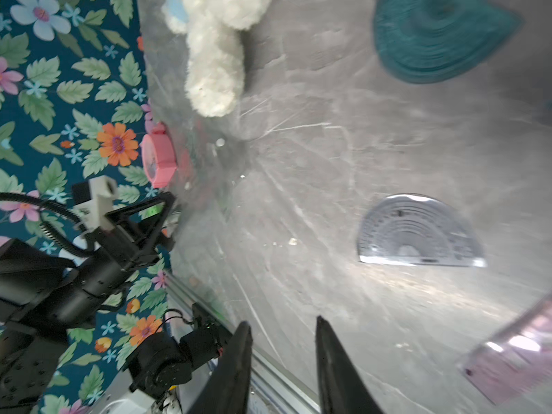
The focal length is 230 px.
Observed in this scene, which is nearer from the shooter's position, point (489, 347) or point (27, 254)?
point (489, 347)

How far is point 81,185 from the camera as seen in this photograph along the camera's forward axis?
12.71 inches

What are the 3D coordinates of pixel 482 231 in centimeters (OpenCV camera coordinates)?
(14.5, 1.6, 16.2)

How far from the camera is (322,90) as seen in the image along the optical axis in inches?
9.22

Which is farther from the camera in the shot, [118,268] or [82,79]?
[82,79]

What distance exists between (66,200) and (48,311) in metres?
0.39

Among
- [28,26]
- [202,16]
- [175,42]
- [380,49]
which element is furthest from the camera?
[28,26]

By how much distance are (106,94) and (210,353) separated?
635 mm

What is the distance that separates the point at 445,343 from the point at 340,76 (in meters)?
0.23

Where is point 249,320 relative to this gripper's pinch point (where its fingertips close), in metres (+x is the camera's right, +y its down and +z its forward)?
(-0.047, 0.135, 0.310)

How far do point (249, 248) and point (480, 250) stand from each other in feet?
0.92

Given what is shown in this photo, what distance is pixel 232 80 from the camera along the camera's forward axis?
26.0 cm

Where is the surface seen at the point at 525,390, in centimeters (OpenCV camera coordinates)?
(17.0, 11.7, 16.0)

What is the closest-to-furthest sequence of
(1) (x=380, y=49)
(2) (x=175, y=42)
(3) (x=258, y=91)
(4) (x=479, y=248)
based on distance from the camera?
(4) (x=479, y=248) → (1) (x=380, y=49) → (3) (x=258, y=91) → (2) (x=175, y=42)

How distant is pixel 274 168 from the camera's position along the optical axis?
0.992 ft

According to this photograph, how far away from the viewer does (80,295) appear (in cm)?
29.6

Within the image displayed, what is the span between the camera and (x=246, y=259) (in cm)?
38.4

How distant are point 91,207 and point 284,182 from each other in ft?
0.88

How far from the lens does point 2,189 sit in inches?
19.37

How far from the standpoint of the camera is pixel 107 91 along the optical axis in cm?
59.2

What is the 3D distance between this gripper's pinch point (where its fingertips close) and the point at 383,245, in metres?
0.15

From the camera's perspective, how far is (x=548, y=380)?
5.93 inches

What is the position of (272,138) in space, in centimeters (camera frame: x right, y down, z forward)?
(-0.3, -8.3, 29.6)

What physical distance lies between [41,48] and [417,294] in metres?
0.81

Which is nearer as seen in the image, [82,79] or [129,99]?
[82,79]

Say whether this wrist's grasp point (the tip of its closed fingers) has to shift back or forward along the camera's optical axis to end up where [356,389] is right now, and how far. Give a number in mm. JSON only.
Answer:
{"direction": "back", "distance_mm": 33}

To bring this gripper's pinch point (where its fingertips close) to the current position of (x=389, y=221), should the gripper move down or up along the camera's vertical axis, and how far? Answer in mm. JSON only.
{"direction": "up", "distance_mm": 37}
